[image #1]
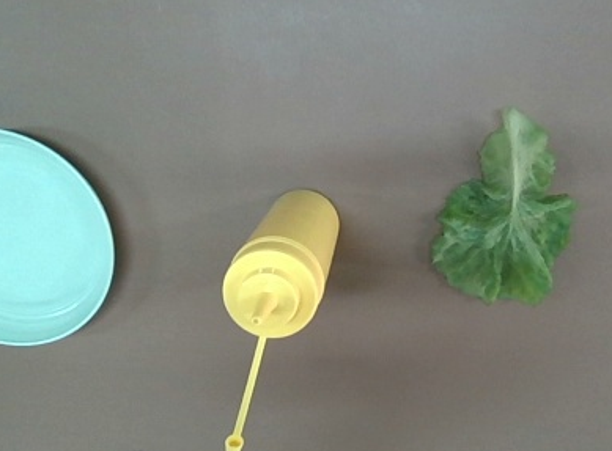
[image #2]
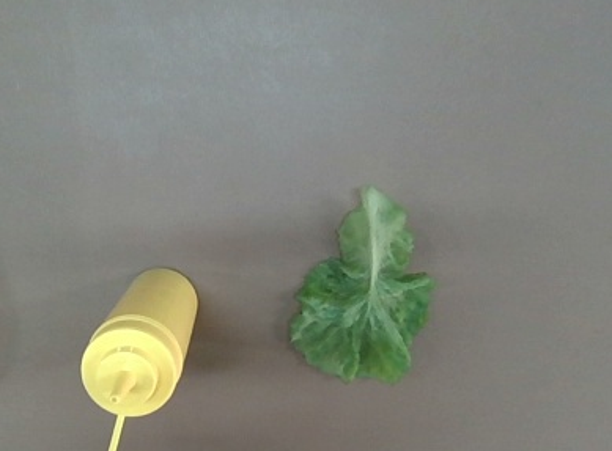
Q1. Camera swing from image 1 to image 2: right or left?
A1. right

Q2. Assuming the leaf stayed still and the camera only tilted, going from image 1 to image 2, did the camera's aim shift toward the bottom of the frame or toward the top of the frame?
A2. toward the top of the frame

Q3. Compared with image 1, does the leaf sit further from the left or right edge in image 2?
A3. right

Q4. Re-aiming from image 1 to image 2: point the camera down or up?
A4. up

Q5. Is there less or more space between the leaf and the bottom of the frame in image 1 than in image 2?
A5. more

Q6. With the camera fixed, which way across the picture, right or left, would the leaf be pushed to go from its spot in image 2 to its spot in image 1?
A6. right

